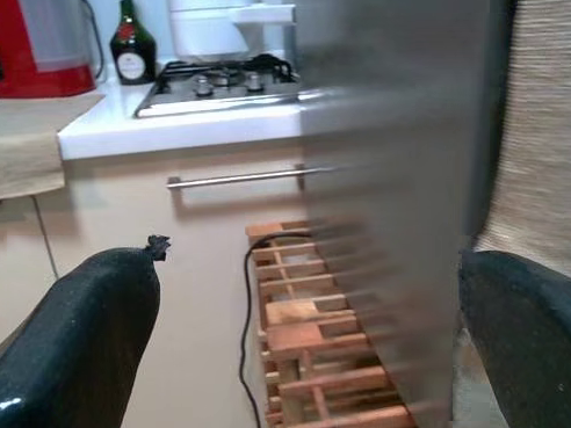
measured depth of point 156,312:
10.1 cm
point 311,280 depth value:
56.2 cm
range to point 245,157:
66.4 cm
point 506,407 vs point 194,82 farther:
Point 194,82
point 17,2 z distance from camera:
83.1 cm
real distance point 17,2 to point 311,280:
74.3 cm
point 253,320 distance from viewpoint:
76.8 cm
